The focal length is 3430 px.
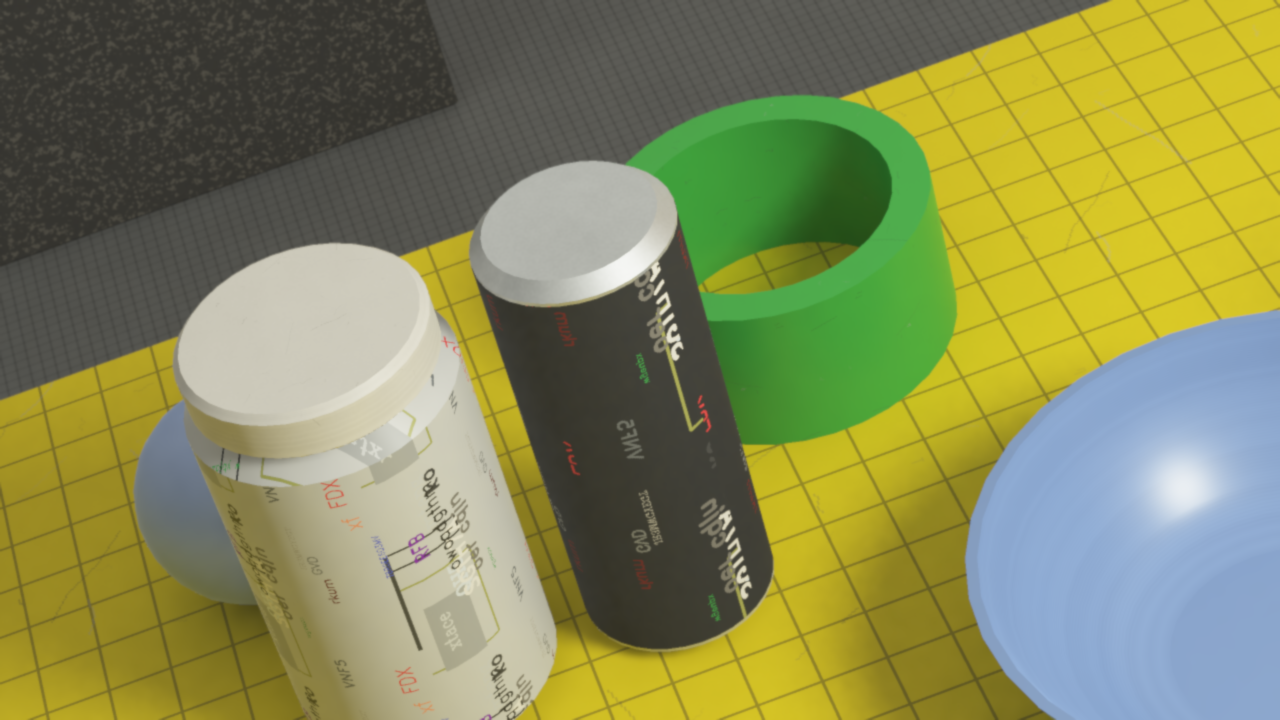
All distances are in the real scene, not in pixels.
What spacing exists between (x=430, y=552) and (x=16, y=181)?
1440mm

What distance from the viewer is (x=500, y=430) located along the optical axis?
1000mm

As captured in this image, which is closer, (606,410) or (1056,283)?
(606,410)

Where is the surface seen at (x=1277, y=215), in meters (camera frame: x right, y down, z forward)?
(0.185, -0.042, 0.995)

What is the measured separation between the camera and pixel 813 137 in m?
1.002

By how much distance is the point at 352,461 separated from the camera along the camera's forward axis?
0.834 meters

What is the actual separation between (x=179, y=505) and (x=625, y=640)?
4.99 inches

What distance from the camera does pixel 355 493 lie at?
83.8 centimetres

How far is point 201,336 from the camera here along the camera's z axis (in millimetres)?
853

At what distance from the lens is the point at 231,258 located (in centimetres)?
223.7

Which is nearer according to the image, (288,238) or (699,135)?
(699,135)

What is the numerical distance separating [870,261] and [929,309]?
32mm

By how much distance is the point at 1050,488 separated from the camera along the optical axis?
2.913ft

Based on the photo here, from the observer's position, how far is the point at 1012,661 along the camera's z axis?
82.9 cm

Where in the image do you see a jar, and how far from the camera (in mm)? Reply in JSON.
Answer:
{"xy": [363, 490], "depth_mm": 838}

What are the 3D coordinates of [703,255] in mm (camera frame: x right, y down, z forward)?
(19, -31, 1025)
